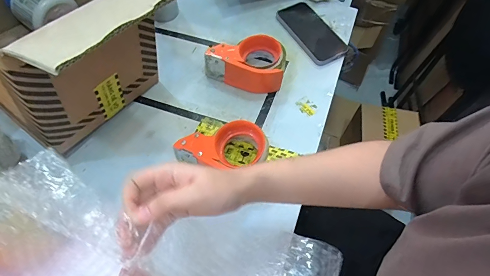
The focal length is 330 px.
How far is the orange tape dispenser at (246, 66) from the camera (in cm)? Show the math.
Edges: (204, 62), (285, 62)
Actual span across the view ≈ 15.5 cm
Span in the image = 285 − 204 = 81 px
Depth = focal length × actual span ÷ span in the image = 330 × 15.5 ÷ 81 = 63.1 cm
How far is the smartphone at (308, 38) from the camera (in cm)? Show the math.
Edges: (285, 7), (336, 59)
Actual span across the view ≈ 15.5 cm
Span in the image = √((336 − 285)² + (59 − 7)²) = 73 px
Depth = focal length × actual span ÷ span in the image = 330 × 15.5 ÷ 73 = 70.1 cm
